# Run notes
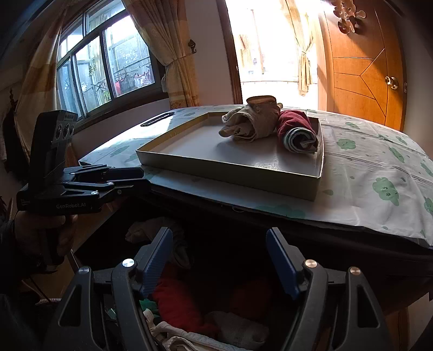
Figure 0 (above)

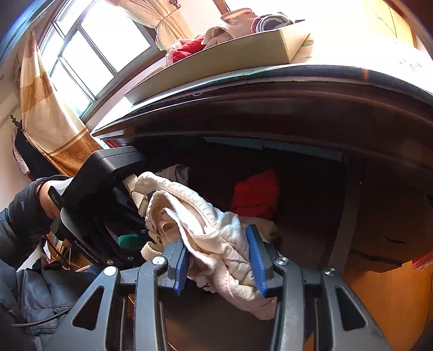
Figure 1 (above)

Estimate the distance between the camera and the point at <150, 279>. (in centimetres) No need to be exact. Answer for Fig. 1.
About 6 cm

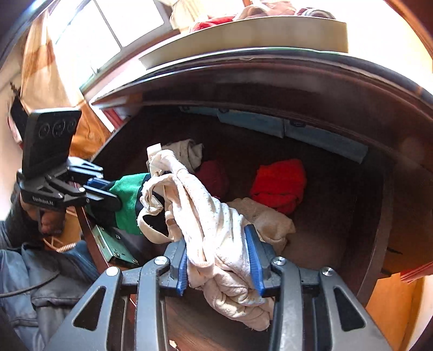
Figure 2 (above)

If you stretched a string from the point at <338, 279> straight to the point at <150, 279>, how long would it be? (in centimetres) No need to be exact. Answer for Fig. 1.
About 9 cm

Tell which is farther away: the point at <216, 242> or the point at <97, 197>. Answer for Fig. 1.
The point at <97, 197>

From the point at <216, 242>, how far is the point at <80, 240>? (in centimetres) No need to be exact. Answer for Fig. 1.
About 14 cm

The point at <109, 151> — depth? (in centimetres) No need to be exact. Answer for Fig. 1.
About 11 cm

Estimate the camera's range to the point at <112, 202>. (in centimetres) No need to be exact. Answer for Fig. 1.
About 13 cm

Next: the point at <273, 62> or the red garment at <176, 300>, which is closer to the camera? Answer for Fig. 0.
The red garment at <176, 300>

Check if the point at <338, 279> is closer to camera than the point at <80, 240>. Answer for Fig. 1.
Yes

